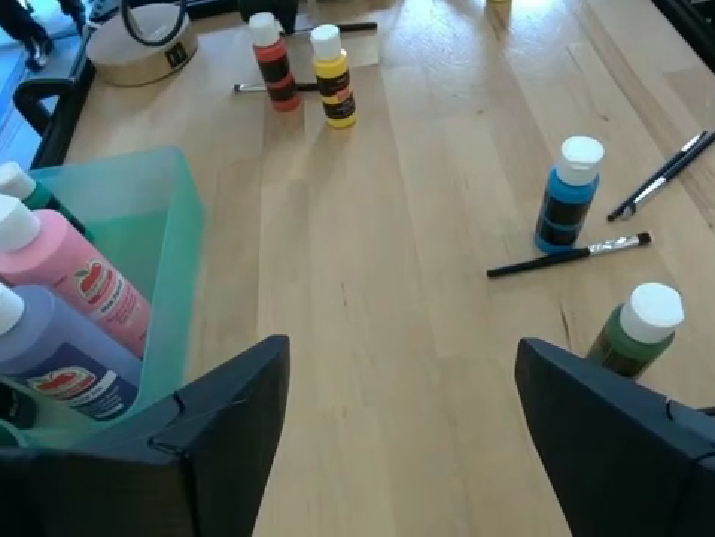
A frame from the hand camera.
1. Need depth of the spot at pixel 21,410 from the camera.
14.4in
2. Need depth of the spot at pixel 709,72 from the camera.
19.2in
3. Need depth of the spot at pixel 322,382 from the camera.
14.3in
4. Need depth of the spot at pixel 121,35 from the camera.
24.8in
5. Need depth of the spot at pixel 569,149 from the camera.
12.7in
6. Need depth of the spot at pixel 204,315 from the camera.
16.2in
